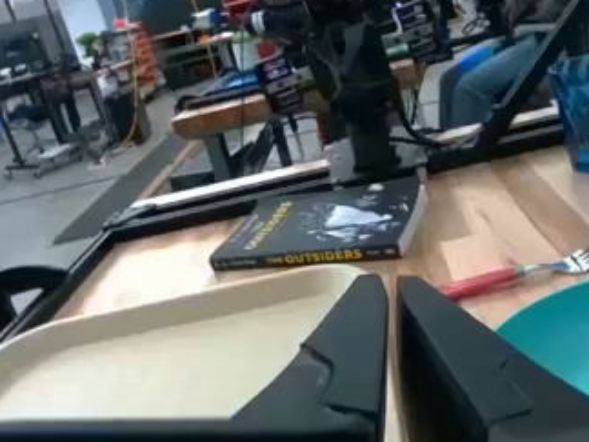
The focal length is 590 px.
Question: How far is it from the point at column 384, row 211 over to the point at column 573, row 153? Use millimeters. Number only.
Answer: 227

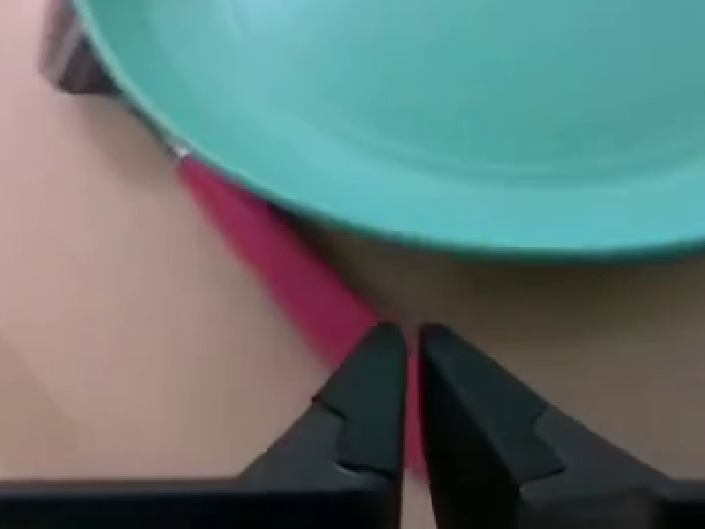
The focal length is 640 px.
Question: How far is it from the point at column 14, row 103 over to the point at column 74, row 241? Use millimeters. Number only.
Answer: 56

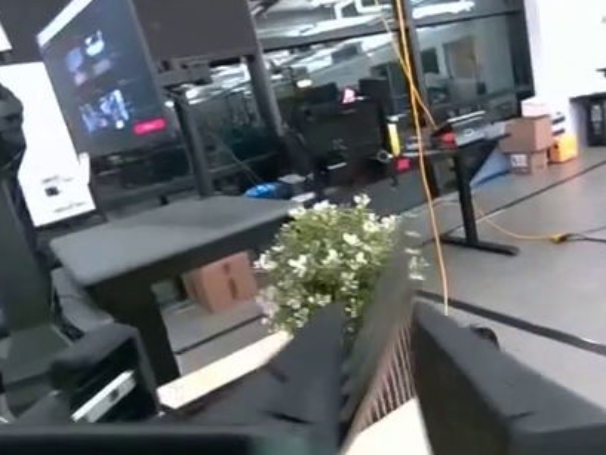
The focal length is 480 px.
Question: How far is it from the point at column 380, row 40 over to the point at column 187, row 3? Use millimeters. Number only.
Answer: 1614

